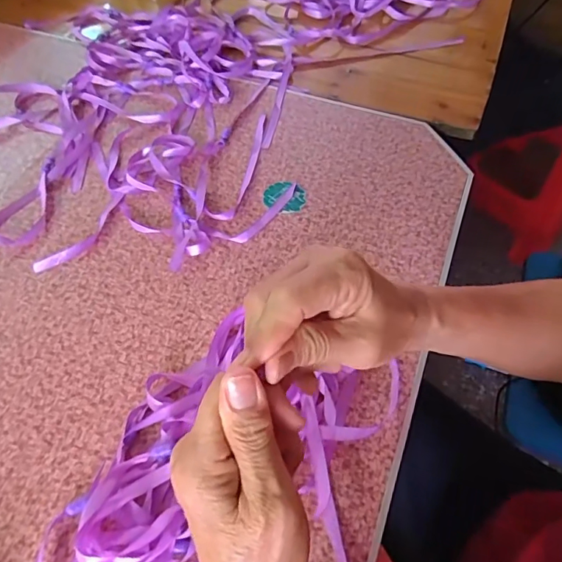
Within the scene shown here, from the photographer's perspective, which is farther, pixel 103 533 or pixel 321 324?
pixel 103 533

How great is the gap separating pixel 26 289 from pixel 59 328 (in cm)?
5.7

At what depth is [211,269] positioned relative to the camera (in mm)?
452

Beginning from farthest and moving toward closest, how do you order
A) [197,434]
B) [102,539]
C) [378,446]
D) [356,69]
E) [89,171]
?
[356,69] → [89,171] → [378,446] → [102,539] → [197,434]

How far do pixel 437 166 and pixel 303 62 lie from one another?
25.0 centimetres

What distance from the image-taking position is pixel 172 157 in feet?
1.697

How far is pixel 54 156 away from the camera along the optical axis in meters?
0.525

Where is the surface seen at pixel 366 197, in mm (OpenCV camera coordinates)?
(91, -92, 494)

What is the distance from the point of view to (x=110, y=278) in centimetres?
44.8

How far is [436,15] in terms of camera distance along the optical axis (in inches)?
26.03

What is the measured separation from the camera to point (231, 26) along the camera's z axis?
2.198 ft

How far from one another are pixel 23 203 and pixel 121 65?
0.255 m

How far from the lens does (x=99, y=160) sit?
53.2cm

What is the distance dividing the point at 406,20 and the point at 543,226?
2.499ft

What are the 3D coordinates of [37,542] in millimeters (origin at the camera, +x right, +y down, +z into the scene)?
(-166, 176, 336)

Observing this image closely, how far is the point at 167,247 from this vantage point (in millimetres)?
463

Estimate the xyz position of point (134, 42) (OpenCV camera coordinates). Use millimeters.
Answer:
(-215, -351, 654)

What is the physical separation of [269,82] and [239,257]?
282 mm

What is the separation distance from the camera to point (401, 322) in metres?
0.274

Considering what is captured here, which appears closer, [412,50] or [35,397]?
[35,397]

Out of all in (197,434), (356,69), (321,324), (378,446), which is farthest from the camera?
(356,69)

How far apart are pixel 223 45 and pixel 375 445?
1.817ft

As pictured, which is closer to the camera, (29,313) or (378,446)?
(378,446)
